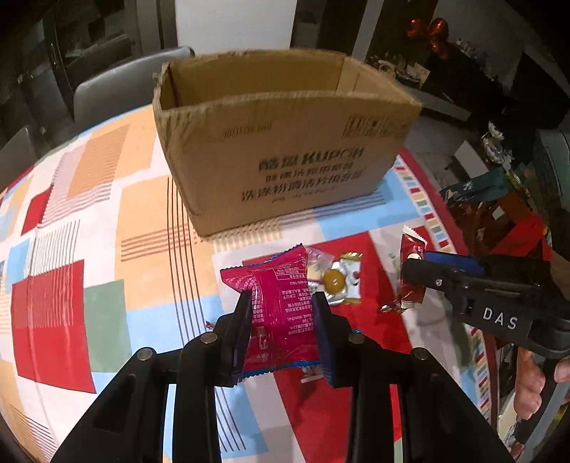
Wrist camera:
- Compute the depth of the surface at (195, 209) in camera coordinates.
- 0.183 m
- Find which of the surface at (322, 182) and the surface at (296, 165) lies farther from the camera.
- The surface at (322, 182)
- Estimate the distance between the camera and the surface at (280, 193).
- 0.209 m
- How far off is the surface at (452, 151) from whoever took this picture?
- 1.758 m
